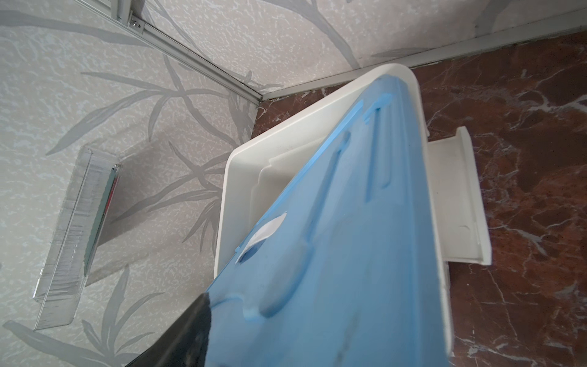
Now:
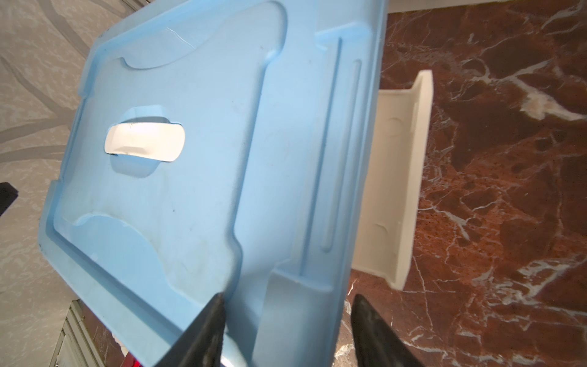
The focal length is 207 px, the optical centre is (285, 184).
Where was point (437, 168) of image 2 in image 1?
[504, 190]
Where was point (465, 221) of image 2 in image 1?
[540, 238]
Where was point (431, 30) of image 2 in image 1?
[482, 71]
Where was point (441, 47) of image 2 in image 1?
[494, 85]
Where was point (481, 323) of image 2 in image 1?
[571, 334]
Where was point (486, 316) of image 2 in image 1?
[575, 328]
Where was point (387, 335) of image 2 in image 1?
on the gripper
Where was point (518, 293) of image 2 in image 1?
out of view
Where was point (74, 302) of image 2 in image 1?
hidden
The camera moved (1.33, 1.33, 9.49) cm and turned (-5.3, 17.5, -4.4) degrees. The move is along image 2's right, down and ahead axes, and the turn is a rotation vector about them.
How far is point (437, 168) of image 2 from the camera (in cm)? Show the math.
Match in image 1: (504, 190)
Lens distortion: small
Without the rotation = (504, 190) rotated by (5.3, -17.5, 4.4) degrees = (400, 183)
Disparity in x = 400 - 437 = -37 px
Pixels from centre = 400 - 285 = 115 px
Depth = (focal length × move right - pixels from centre × move ahead) / disparity = (207 × 1.33 - 115 × 9.49) / (-37) = (275.31 - 1091.35) / (-37) = -816.04 / (-37) = 22.1 cm
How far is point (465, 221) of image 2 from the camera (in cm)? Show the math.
Match in image 1: (540, 238)
Lens distortion: small
Without the rotation = (540, 238) rotated by (5.3, -17.5, 4.4) degrees = (416, 220)
Disparity in x = 416 - 465 = -49 px
Pixels from centre = 416 - 285 = 131 px
Depth = (focal length × move right - pixels from centre × move ahead) / disparity = (207 × 1.33 - 131 × 9.49) / (-49) = (275.31 - 1243.19) / (-49) = -967.88 / (-49) = 19.8 cm
